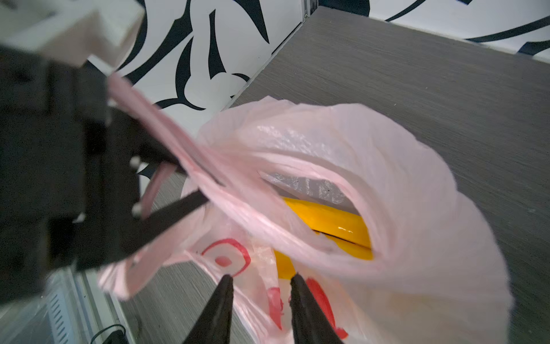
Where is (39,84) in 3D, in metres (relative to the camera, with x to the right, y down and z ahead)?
(-0.064, -0.024, 0.055)

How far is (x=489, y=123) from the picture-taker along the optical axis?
0.28 metres

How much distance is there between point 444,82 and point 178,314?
55.2 centimetres

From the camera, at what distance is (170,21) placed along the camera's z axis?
33.2cm

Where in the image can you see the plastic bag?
(387, 166)

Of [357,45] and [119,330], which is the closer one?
[119,330]

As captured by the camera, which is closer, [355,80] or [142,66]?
[142,66]

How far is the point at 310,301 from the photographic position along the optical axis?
0.07 m

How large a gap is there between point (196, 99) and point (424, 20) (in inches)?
19.31

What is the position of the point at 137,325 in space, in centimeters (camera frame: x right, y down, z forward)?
(-20.3, 23.1, 31.3)

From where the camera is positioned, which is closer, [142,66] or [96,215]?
[96,215]

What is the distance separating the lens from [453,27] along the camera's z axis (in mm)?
357

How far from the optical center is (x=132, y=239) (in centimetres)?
8.8

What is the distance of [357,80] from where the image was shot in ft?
1.19

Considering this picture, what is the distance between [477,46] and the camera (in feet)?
1.05

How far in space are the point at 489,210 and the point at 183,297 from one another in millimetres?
439

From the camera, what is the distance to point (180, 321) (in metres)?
0.30

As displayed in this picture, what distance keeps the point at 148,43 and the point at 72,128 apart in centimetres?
35.5
